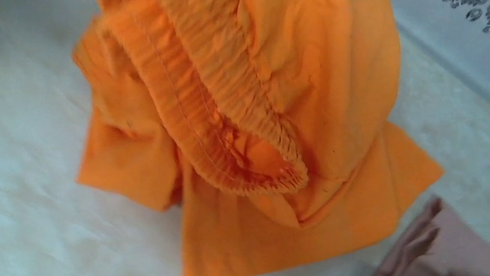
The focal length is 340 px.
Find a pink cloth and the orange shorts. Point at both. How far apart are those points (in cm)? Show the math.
Pink cloth: at (439, 258), depth ≈ 28.8 cm
Orange shorts: at (245, 87), depth ≈ 20.3 cm
Gap in the image plane ≈ 21.5 cm
Depth gap = 28.8 - 20.3 = 8.5 cm
Total distance = sqrt(gap in the image plane^2 + depth gap^2) = sqrt(21.5^2 + 8.5^2) = 23.1 cm
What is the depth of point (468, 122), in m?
0.384
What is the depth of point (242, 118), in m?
0.197
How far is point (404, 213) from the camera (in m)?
0.325
